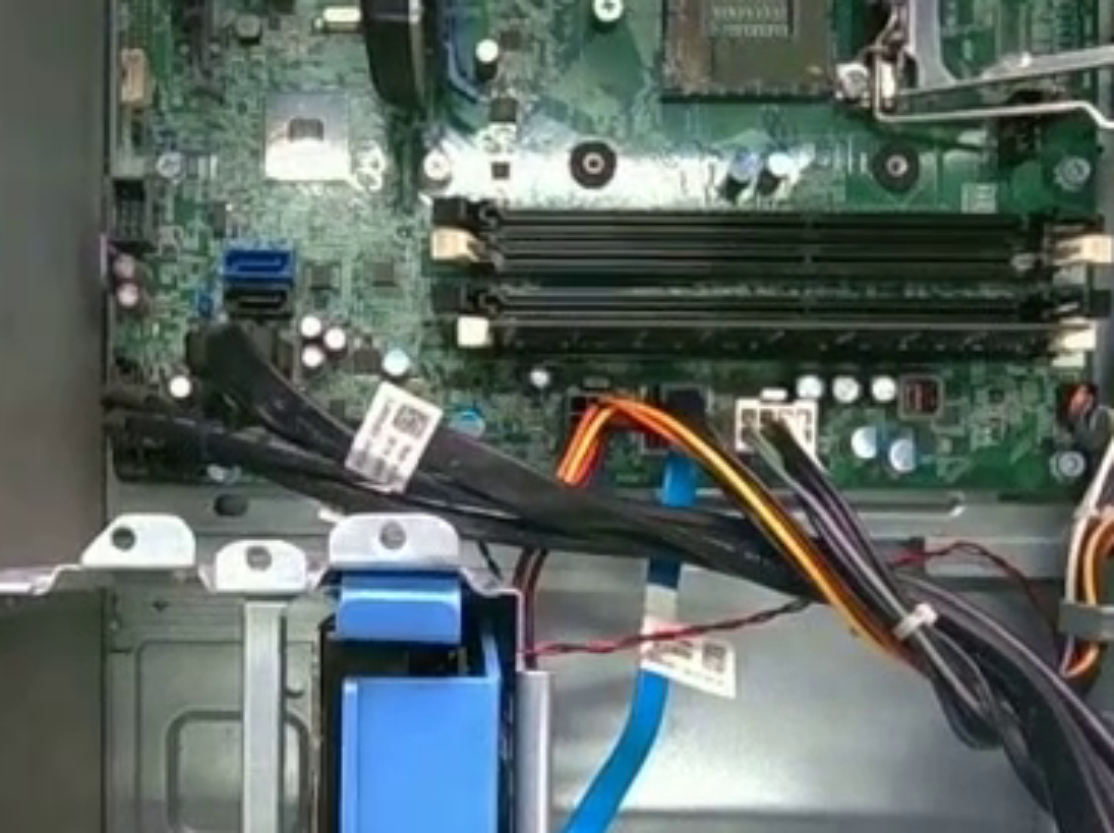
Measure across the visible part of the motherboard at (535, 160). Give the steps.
Physical size ≈ 24.4 cm
Opposite edges: (114, 160), (1097, 160)
Size in the image = 1097 - 114 = 983 px
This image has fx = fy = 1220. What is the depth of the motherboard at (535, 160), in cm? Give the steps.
Distance = focal length × physical size / size in the image = 1220 × 24.4 / 983 = 30.3 cm
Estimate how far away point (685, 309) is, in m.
0.292
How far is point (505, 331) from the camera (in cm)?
28.3
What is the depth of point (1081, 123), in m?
0.297
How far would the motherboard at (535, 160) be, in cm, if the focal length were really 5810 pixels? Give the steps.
Distance = focal length × physical size / size in the image = 5810 × 24.4 / 983 = 144.2 cm
